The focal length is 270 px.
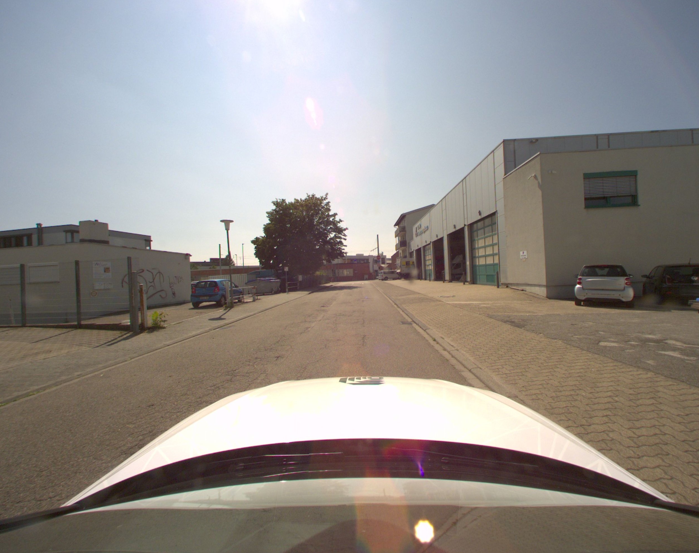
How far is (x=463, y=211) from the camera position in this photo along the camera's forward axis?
73.2 feet

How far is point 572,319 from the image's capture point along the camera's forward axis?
22.9 ft

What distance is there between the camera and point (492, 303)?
11375 mm

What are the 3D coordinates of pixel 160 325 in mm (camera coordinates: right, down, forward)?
(-6296, 1619, 9299)

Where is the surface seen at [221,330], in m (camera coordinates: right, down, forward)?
(-3.97, 1.66, 8.59)

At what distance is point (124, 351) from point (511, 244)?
56.6 ft

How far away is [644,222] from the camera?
12.1m

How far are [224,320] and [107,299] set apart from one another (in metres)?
7.97

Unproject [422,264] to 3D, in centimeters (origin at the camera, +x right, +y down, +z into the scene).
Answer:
(1050, -163, 3829)

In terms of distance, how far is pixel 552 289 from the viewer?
12410 millimetres

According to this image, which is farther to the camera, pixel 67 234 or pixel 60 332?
pixel 67 234

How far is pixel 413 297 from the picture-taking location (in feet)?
50.2

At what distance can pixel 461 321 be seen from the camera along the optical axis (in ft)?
24.9

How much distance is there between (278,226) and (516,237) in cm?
2939

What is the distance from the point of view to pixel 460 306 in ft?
33.8

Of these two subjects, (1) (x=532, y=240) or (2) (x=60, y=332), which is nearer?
(2) (x=60, y=332)

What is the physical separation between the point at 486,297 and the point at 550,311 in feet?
14.1

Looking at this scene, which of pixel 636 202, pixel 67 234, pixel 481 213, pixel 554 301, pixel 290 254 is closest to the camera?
pixel 554 301

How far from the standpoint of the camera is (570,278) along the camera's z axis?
40.4 feet

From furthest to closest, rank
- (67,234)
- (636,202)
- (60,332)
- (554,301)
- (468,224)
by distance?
(67,234) > (468,224) > (636,202) > (554,301) > (60,332)

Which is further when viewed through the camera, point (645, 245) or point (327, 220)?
point (327, 220)

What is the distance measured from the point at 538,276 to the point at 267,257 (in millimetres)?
31135

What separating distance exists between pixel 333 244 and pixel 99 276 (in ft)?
81.0
